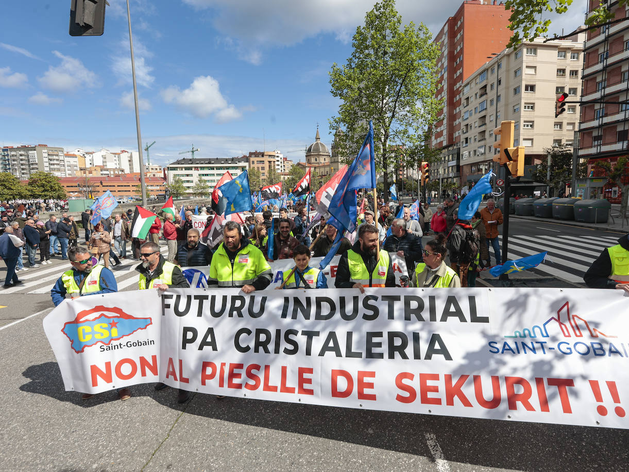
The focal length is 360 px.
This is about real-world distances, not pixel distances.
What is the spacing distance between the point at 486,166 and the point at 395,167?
117ft

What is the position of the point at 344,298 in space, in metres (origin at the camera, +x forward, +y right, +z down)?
(3.52, 0.29, 0.60)

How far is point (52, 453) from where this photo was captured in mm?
3267

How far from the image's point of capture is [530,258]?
4350 millimetres

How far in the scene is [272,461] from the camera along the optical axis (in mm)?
3011

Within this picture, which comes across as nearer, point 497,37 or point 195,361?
point 195,361

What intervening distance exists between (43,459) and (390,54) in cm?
2256

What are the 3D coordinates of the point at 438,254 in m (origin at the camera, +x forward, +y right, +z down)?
(3.85, 1.33, 0.20)

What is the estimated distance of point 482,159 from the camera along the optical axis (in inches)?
2171

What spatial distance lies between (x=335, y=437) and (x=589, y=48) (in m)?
50.2

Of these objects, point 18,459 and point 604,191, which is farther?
point 604,191

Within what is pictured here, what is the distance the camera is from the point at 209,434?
3.39 metres

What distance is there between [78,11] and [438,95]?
81.9 m

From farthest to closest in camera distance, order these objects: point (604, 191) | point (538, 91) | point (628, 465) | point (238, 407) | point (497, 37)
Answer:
point (497, 37) → point (538, 91) → point (604, 191) → point (238, 407) → point (628, 465)

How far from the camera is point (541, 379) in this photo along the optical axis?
2890 mm

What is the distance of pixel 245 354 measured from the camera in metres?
3.57

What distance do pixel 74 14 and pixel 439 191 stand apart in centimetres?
6818

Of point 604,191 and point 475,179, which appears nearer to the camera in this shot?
point 604,191

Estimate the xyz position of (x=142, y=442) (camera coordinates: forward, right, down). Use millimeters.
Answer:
(3344, -1534, 1853)

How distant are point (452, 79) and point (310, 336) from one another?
77.0 m

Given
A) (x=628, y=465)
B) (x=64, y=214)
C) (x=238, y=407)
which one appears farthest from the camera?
(x=64, y=214)

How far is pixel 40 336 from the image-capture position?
6157 millimetres

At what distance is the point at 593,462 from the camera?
9.11 ft
